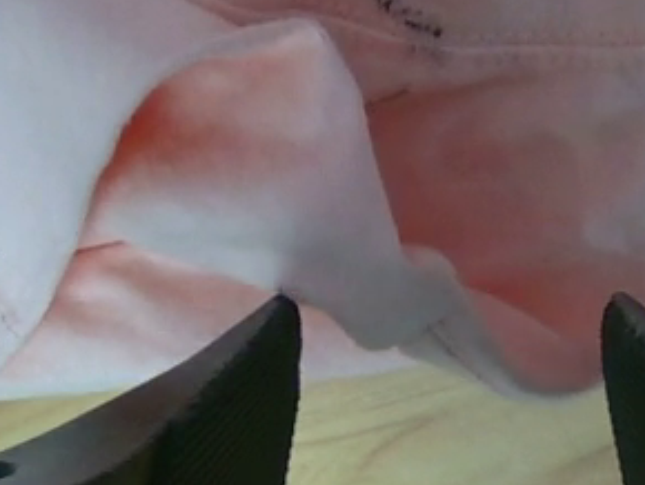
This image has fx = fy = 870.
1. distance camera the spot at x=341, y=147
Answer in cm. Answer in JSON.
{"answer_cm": 13}
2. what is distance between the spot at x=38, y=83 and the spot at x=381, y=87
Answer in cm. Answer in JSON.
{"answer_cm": 6}
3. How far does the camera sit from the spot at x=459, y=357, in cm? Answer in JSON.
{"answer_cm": 15}
